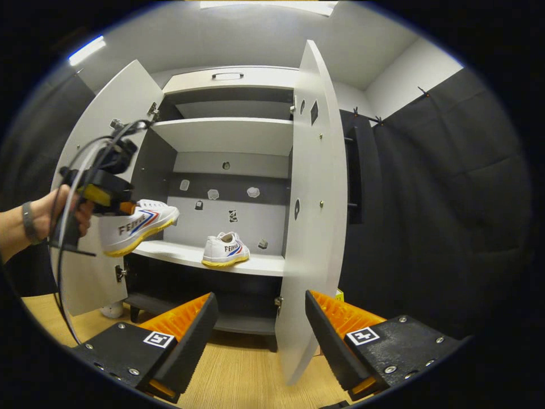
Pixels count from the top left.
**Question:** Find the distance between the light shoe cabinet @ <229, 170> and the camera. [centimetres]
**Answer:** 72.0 centimetres

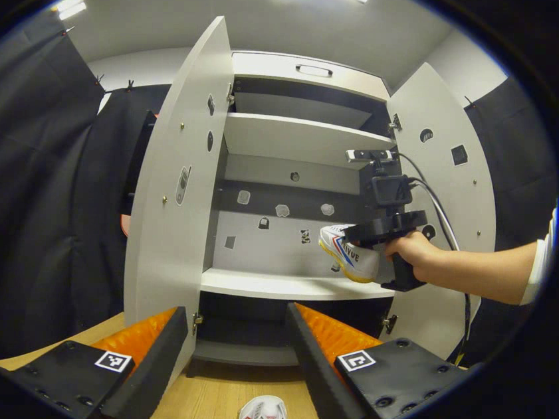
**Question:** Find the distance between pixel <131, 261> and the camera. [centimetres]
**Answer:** 13.9 centimetres

